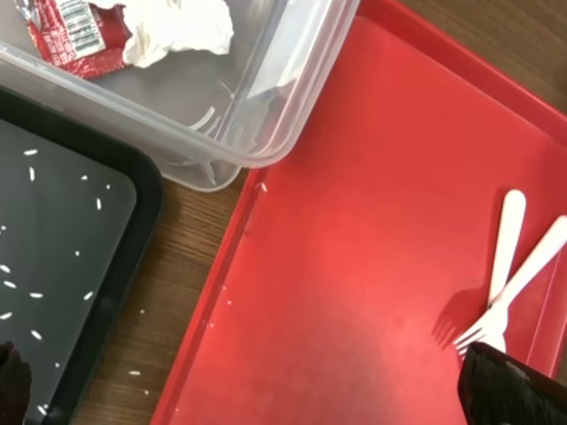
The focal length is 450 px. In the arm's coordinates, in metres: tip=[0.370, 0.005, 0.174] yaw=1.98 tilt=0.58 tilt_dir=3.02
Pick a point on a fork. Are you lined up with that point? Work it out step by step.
Fork: pixel (486, 330)
Going straight down, the gripper lands at: (145, 273)
Offset right in the image ≈ 0.242 m
Offset up in the image ≈ -0.047 m
Image right, in the arm's axes = (cos(yaw), sin(yaw)) = (cos(1.98), sin(1.98)) = (-0.398, 0.917)
Image up, in the arm's axes = (-sin(yaw), cos(yaw)) = (-0.917, -0.398)
Move = offset right · image right + offset up · image up = 0.242 · (-0.398, 0.917) + (-0.047) · (-0.917, -0.398) = (-0.053, 0.241) m
Goal = tip + move = (0.370, 0.005) + (-0.053, 0.241) = (0.317, 0.246) m
Distance to move = √((-0.053)² + 0.241²) = 0.247 m
Lined up (within 0.02 m)? 0.247 ≥ 0.02, so no
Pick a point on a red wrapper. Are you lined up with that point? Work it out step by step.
Red wrapper: pixel (78, 36)
Going straight down, the gripper lands at: (145, 273)
Offset right in the image ≈ -0.040 m
Offset up in the image ≈ 0.131 m
Image right, in the arm's axes = (cos(yaw), sin(yaw)) = (cos(1.98), sin(1.98)) = (-0.398, 0.917)
Image up, in the arm's axes = (-sin(yaw), cos(yaw)) = (-0.917, -0.398)
Move = offset right · image right + offset up · image up = -0.040 · (-0.398, 0.917) + 0.131 · (-0.917, -0.398) = (-0.104, -0.089) m
Goal = tip + move = (0.370, 0.005) + (-0.104, -0.089) = (0.266, -0.084) m
Distance to move = √((-0.104)² + (-0.089)²) = 0.137 m
Lined up (within 0.02 m)? 0.137 ≥ 0.02, so no
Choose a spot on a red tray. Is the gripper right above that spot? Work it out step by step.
Red tray: pixel (316, 369)
Going straight down, the gripper lands at: (145, 273)
Offset right in the image ≈ 0.115 m
Offset up in the image ≈ -0.069 m
Image right, in the arm's axes = (cos(yaw), sin(yaw)) = (cos(1.98), sin(1.98)) = (-0.398, 0.917)
Image up, in the arm's axes = (-sin(yaw), cos(yaw)) = (-0.917, -0.398)
Move = offset right · image right + offset up · image up = 0.115 · (-0.398, 0.917) + (-0.069) · (-0.917, -0.398) = (0.018, 0.133) m
Goal = tip + move = (0.370, 0.005) + (0.018, 0.133) = (0.388, 0.138) m
Distance to move = √(0.018² + 0.133²) = 0.134 m
Lined up (within 0.02 m)? 0.134 ≥ 0.02, so no
